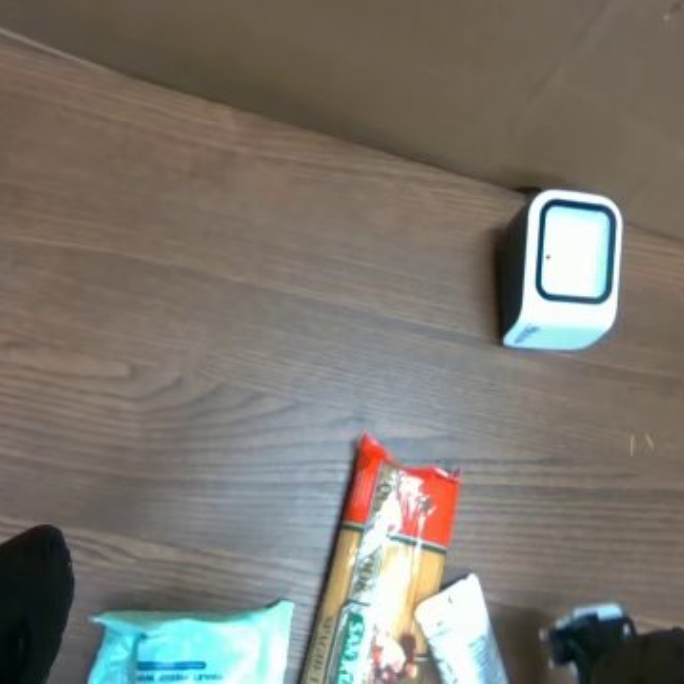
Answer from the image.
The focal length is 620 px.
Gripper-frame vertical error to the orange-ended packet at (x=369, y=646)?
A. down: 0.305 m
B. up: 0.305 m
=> A.
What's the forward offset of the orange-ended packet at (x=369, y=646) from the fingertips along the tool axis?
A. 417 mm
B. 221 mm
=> B.
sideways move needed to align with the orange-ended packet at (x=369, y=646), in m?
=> Left: 0.013 m.
